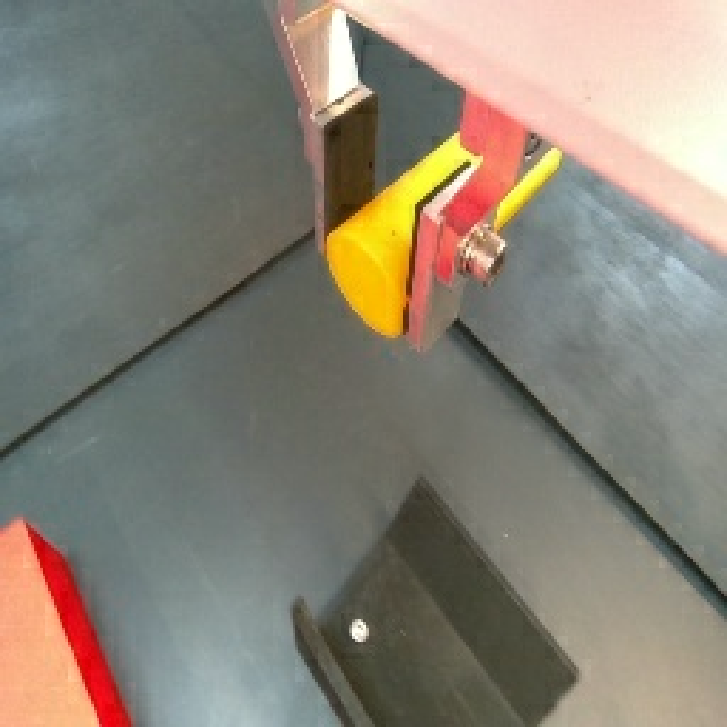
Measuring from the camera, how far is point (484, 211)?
117 mm

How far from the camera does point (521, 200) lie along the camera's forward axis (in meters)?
0.183

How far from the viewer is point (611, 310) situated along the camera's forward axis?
33.0 centimetres

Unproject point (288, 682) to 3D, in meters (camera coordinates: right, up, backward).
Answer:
(-0.040, -0.141, -0.262)

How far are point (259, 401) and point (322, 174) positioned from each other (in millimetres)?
223

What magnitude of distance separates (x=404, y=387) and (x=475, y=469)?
7.3 cm

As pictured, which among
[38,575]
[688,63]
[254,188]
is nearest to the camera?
[688,63]

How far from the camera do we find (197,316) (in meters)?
0.378

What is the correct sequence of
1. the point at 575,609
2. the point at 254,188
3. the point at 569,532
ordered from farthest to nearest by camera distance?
the point at 254,188 → the point at 569,532 → the point at 575,609

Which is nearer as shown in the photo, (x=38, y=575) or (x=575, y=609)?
(x=38, y=575)

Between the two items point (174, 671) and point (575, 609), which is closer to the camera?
point (174, 671)

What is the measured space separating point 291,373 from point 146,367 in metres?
0.115

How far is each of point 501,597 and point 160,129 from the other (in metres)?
0.347

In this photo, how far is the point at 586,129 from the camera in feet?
0.213

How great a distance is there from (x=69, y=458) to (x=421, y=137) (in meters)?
0.346

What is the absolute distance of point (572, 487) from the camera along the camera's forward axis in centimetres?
33.2

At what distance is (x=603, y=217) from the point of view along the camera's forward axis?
33.3cm

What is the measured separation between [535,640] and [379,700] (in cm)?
9.3

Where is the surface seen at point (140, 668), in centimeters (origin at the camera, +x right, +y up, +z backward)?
(-12.6, -13.4, -26.0)

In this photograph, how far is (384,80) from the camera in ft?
1.381

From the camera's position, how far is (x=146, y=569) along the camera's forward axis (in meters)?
0.285

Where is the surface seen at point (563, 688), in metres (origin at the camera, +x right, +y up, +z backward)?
(0.116, -0.134, -0.244)

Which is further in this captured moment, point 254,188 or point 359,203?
point 254,188
